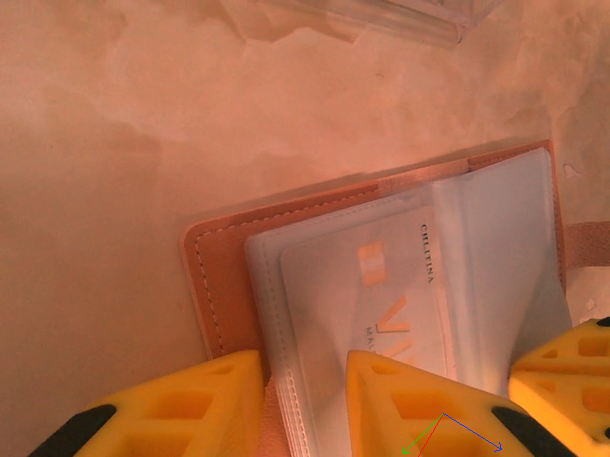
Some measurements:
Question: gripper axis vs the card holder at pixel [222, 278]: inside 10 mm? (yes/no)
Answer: No.

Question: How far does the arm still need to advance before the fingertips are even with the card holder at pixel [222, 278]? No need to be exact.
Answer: About 8 mm.

